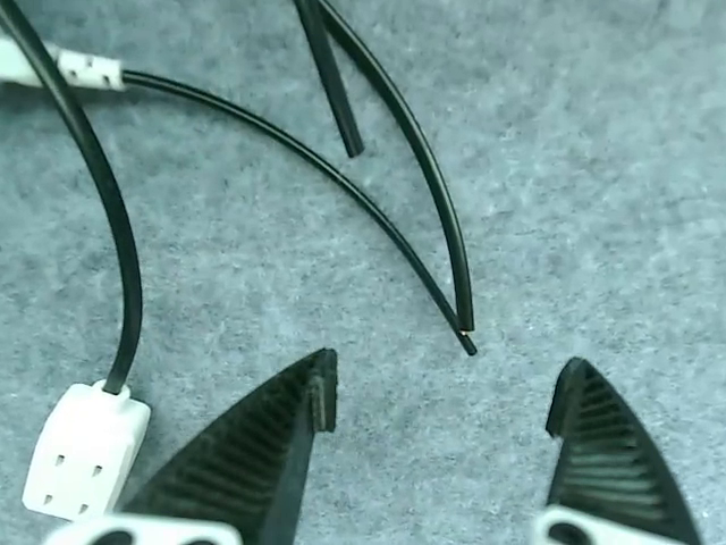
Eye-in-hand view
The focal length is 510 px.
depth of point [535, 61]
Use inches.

That's 5.4 inches.

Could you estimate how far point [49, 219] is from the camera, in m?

0.156 meters.

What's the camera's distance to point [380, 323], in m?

Maybe 0.169 meters.

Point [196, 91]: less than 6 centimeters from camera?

No.

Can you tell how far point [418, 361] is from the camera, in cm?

About 17.5 centimeters.

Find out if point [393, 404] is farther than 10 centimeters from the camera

Yes.

